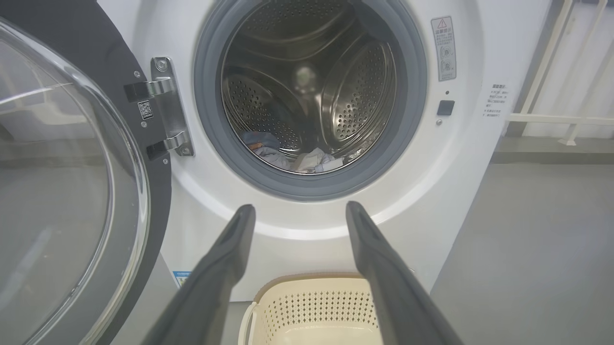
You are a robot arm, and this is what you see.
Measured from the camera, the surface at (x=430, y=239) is 46.8 centimetres away.
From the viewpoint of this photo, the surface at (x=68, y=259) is 21.0 centimetres away.
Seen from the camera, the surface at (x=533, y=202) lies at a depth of 94.4 centimetres.
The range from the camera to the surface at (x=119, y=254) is 24.4 centimetres.
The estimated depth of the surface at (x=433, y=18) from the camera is 29.3 centimetres.
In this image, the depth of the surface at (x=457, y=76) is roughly 33.0 centimetres.
